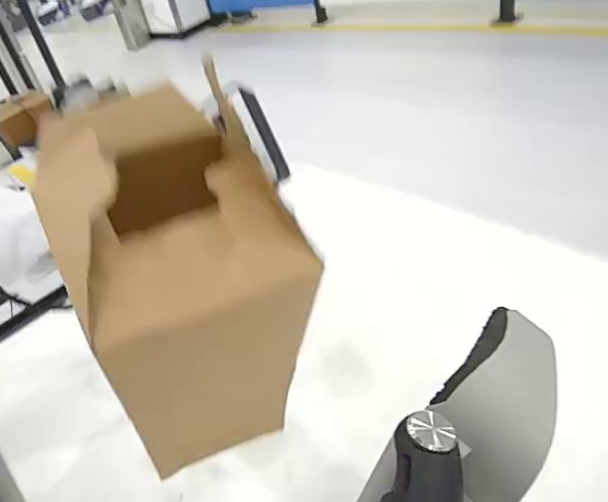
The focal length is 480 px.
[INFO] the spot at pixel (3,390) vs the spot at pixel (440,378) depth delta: 0.07 m
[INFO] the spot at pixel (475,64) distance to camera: 2.62 m
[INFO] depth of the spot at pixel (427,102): 2.40 m
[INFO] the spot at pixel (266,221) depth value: 0.16 m
